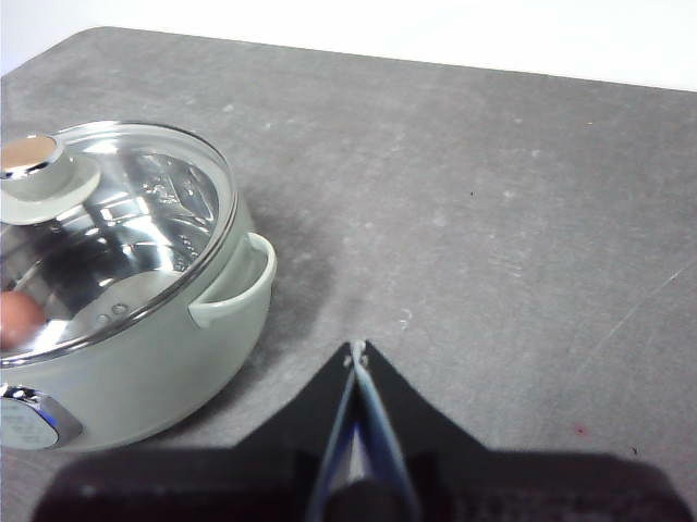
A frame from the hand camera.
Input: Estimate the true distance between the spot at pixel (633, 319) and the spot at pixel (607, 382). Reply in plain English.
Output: The straight-line distance between the spot at pixel (633, 319) and the spot at pixel (607, 382) is 0.071 meters.
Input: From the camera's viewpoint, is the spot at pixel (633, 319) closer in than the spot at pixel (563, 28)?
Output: Yes
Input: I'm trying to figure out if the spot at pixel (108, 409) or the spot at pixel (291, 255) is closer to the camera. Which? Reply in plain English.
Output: Out of the spot at pixel (108, 409) and the spot at pixel (291, 255), closest to the camera is the spot at pixel (108, 409).
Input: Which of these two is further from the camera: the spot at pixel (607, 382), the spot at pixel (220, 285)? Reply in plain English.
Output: Between the spot at pixel (220, 285) and the spot at pixel (607, 382), the one that lies farther from the camera is the spot at pixel (607, 382).
